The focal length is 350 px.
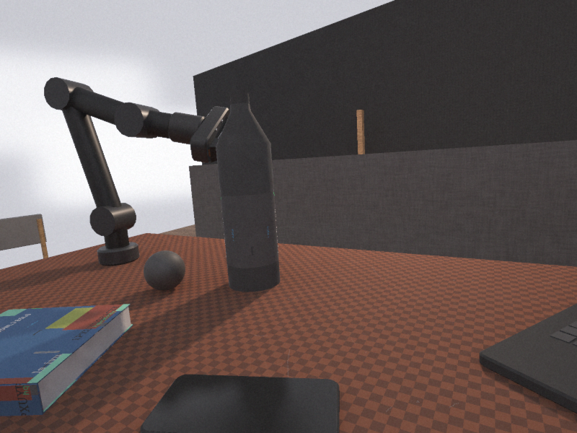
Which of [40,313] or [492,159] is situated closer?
[40,313]

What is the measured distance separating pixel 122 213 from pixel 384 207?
2.143ft

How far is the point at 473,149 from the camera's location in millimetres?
811

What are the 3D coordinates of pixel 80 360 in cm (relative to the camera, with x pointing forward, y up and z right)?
(35.5, -14.8, -21.4)

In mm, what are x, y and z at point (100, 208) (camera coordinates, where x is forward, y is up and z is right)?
(741, 16, -403)

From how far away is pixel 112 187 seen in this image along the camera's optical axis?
0.77 meters

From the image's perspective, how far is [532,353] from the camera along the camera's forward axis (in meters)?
0.32

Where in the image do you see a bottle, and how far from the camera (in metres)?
(247, 200), 0.528 metres

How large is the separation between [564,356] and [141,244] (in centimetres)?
92.3

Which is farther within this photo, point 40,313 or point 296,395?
point 40,313

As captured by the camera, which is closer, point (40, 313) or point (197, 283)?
point (40, 313)

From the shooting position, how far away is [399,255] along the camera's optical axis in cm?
69.5

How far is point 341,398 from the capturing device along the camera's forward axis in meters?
0.29

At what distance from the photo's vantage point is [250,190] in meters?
0.53

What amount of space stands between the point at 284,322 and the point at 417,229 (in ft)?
1.93

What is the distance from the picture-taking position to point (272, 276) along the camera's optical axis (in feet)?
1.85

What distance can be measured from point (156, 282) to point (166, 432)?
323 mm

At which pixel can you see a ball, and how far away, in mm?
(164,270), 553 mm

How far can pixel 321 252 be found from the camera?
0.75m
